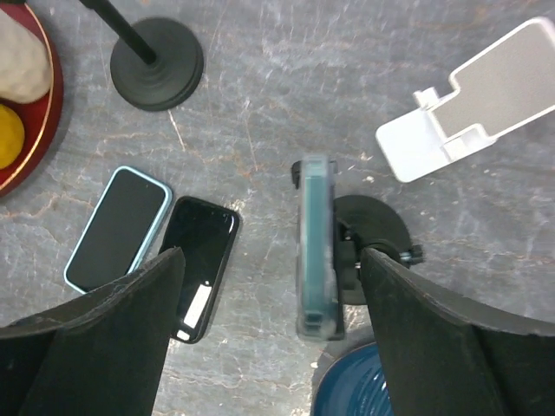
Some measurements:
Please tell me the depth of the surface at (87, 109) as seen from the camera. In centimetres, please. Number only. 41.2
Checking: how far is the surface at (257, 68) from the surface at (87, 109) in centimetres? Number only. 21.6
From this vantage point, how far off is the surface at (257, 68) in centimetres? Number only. 38.6
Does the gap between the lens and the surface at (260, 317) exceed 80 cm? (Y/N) N
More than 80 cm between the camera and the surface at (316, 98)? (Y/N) N
